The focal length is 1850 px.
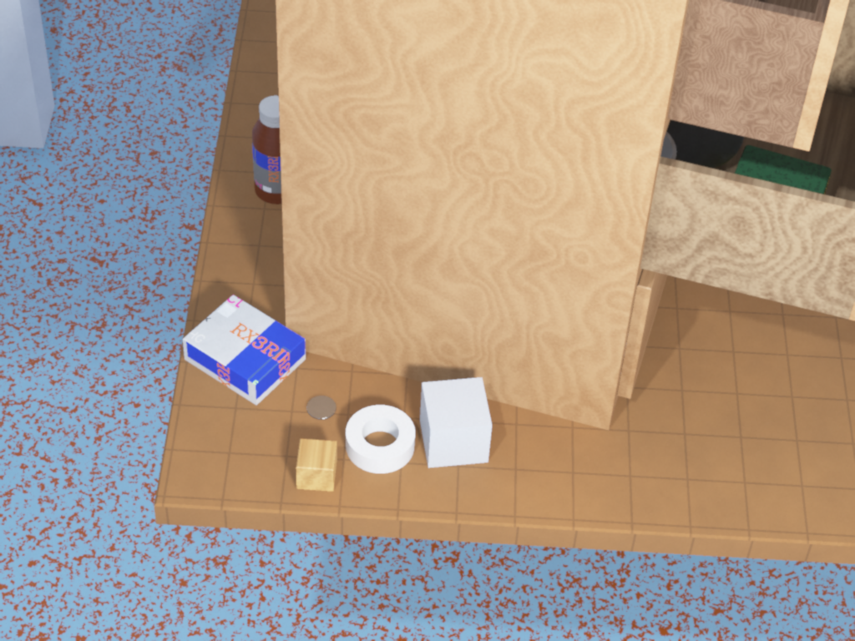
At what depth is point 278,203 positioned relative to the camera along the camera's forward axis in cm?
178.0

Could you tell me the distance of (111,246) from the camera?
2.888 meters

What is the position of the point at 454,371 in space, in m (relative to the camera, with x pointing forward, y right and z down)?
(1.618, 0.024, 0.045)

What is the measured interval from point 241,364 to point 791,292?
0.477m

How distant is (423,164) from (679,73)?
22.1 centimetres

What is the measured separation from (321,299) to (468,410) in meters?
0.164

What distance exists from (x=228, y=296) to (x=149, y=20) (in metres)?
1.660

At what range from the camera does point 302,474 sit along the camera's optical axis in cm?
154.3

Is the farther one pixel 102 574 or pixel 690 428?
pixel 102 574

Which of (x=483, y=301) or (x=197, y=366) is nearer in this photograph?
(x=483, y=301)

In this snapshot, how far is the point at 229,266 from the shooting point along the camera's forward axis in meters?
1.725

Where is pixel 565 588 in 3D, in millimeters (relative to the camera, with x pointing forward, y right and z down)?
(2502, 187, 364)

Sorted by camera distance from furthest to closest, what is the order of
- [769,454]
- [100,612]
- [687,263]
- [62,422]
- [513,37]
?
1. [62,422]
2. [100,612]
3. [769,454]
4. [687,263]
5. [513,37]

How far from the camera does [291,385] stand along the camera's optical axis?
1.634 m

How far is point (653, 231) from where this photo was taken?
4.796ft

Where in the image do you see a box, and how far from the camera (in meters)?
(245, 349), 1.620 meters

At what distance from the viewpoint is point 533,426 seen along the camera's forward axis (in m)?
1.614

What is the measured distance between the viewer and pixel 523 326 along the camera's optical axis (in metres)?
1.548
